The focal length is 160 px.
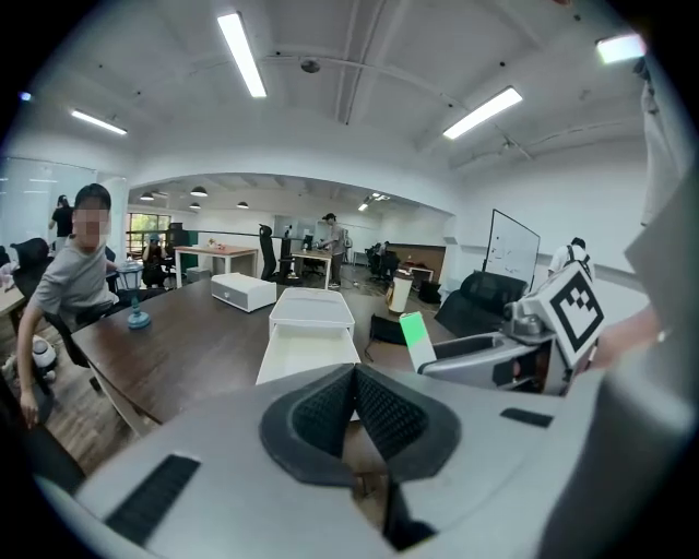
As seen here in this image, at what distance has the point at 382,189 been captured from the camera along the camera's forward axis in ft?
9.14

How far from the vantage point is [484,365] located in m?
0.10

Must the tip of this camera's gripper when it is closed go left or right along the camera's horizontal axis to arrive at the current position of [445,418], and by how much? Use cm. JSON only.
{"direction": "right", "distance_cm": 2.4}

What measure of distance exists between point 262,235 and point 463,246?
143.67 inches

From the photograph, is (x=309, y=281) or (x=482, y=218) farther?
(x=309, y=281)

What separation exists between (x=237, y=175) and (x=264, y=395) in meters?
3.83

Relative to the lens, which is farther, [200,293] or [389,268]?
[389,268]

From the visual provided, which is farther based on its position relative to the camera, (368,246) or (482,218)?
(368,246)

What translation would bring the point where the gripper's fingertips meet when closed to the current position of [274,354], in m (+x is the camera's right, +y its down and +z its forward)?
(-0.156, 0.092, 0.178)

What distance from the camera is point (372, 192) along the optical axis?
2895mm

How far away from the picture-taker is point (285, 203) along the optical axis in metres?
4.50

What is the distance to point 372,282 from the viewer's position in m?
4.50

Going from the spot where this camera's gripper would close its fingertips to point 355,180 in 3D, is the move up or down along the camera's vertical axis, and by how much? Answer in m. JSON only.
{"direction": "up", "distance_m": 1.835}

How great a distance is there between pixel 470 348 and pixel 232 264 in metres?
2.93

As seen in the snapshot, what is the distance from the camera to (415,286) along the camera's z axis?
4114 millimetres

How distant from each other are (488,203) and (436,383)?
3.71 m

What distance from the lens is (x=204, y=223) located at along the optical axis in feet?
12.92

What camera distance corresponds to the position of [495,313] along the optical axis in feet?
1.82

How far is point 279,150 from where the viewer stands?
2.39 metres

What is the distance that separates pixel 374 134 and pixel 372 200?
2.27 m

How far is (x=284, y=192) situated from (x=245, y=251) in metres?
3.07

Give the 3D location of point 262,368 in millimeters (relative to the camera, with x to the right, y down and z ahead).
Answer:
(-135, 137, 217)

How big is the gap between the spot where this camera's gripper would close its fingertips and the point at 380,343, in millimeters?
387

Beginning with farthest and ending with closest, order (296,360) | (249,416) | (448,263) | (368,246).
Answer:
(368,246), (448,263), (296,360), (249,416)

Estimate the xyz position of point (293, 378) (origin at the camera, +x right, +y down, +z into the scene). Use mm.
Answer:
(-31, 53, 78)

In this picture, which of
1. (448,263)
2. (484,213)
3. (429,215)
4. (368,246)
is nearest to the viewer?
(484,213)

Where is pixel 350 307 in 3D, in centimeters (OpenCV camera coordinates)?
(-0.2, 11.9, 69.5)
